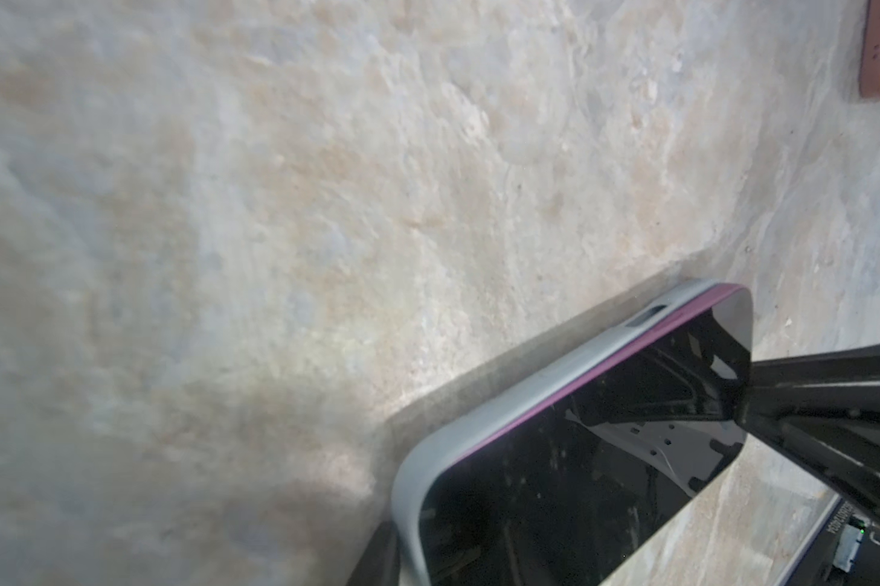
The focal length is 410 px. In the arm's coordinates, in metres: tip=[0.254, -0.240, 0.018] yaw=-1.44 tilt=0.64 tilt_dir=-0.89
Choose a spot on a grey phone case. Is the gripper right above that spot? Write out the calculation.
Grey phone case: at (411, 506)
Spot straight below the gripper: (447, 546)
Offset right in the image ~ -0.008 m
Offset up in the image ~ 0.012 m
Image right, in the arm's axes = (cos(yaw), sin(yaw)) = (cos(-1.44), sin(-1.44)) = (0.130, -0.991)
Image up, in the arm's axes = (-sin(yaw), cos(yaw)) = (0.991, 0.130)
Move = offset right * image right + offset up * image up = -0.008 * (0.130, -0.991) + 0.012 * (0.991, 0.130) = (0.011, 0.009) m
New position = tip + move = (0.254, -0.240) + (0.011, 0.009) = (0.265, -0.231) m
Distance to move = sqrt(0.011**2 + 0.009**2) = 0.014 m
Lined up (within 0.02 m)? 0.014 < 0.02, so yes
